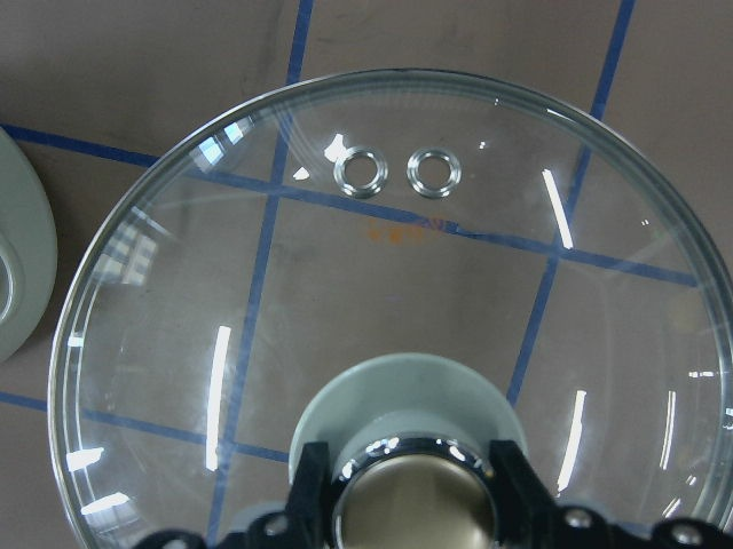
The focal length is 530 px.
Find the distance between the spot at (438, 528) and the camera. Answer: About 5.0 in.
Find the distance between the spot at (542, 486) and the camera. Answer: About 5.0 in.
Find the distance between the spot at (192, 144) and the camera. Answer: About 5.4 in.
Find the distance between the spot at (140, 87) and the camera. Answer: About 16.5 in.
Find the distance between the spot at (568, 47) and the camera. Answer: About 15.9 in.
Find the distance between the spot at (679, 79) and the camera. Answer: About 16.1 in.
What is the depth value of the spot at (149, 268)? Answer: Roughly 6.8 in.
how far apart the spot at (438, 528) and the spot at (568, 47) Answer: Roughly 15.2 in.
